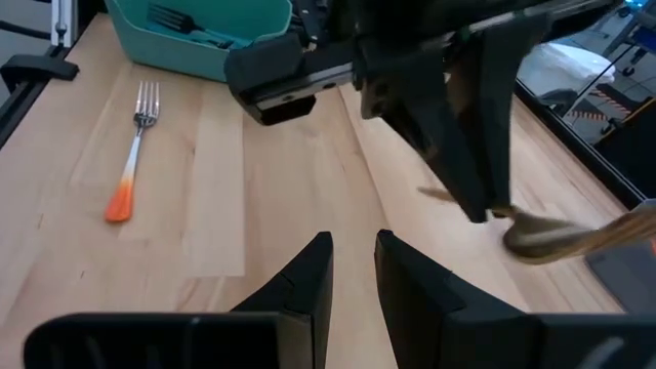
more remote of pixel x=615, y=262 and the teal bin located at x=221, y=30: teal bin located at x=221, y=30
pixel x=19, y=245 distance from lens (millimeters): 224
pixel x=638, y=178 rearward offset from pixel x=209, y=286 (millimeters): 1677
